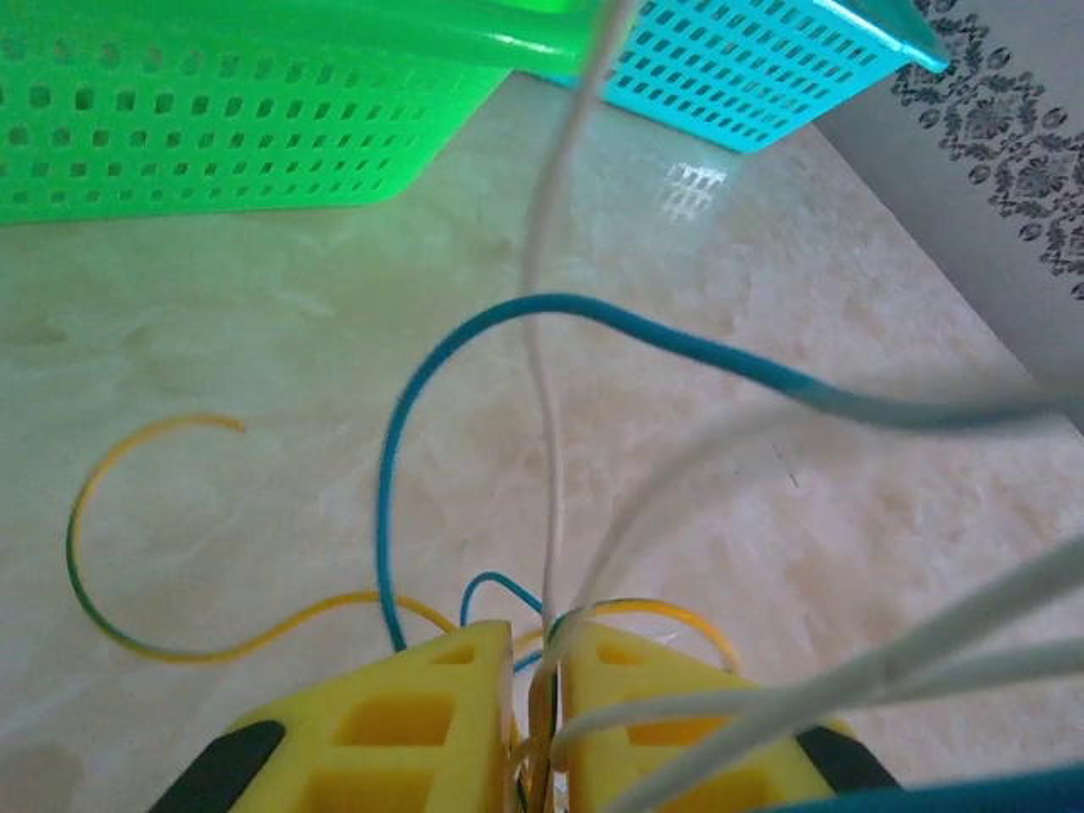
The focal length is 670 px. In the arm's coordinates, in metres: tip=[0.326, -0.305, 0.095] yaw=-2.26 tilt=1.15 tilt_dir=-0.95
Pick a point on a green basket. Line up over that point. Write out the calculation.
Green basket: at (153, 105)
Where the gripper would land: (356, 740)
Error right in the image: about -0.081 m
Error up in the image: about 0.107 m
Image right, in the arm's axes = (cos(yaw), sin(yaw)) = (cos(-2.26), sin(-2.26)) = (-0.636, -0.772)
Image up, in the arm's axes = (-sin(yaw), cos(yaw)) = (0.772, -0.636)
Move = error right * image right + error up * image up = -0.081 * (-0.636, -0.772) + 0.107 * (0.772, -0.636) = (0.134, -0.006) m
New position = tip + move = (0.326, -0.305) + (0.134, -0.006) = (0.460, -0.311) m
Distance to move = sqrt(0.134^2 + (-0.006)^2) = 0.134 m
Lined up to begin with (within 0.02 m)? 0.134 >= 0.02, so no
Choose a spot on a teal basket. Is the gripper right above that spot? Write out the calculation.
Teal basket: at (735, 71)
Where the gripper would land: (356, 740)
Error right in the image: about 0.122 m
Error up in the image: about 0.308 m
Image right, in the arm's axes = (cos(yaw), sin(yaw)) = (cos(-2.26), sin(-2.26)) = (-0.636, -0.772)
Image up, in the arm's axes = (-sin(yaw), cos(yaw)) = (0.772, -0.636)
Move = error right * image right + error up * image up = 0.122 * (-0.636, -0.772) + 0.308 * (0.772, -0.636) = (0.160, -0.290) m
New position = tip + move = (0.326, -0.305) + (0.160, -0.290) = (0.486, -0.595) m
Distance to move = sqrt(0.160^2 + (-0.290)^2) = 0.331 m
Lined up (within 0.02 m)? 0.331 >= 0.02, so no
